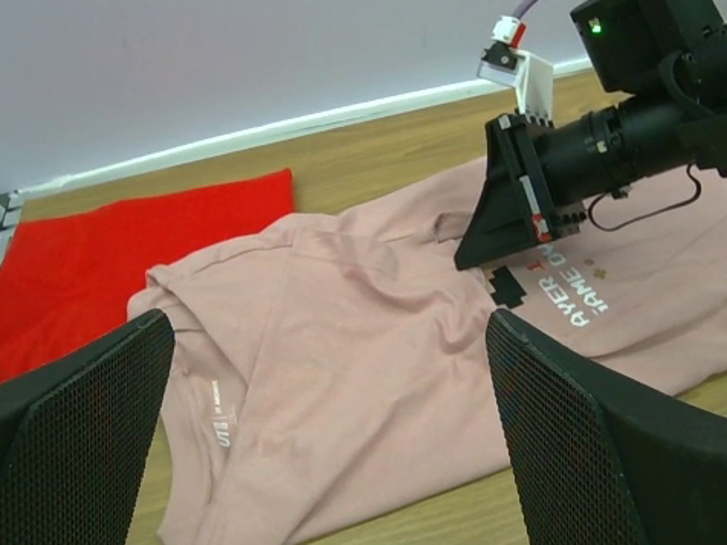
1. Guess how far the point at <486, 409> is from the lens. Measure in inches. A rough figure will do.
17 inches
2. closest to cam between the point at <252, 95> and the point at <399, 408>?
The point at <399, 408>
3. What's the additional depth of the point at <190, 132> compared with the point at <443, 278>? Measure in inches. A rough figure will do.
7 inches
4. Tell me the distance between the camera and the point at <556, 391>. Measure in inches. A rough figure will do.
4 inches
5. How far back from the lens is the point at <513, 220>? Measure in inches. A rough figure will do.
18 inches
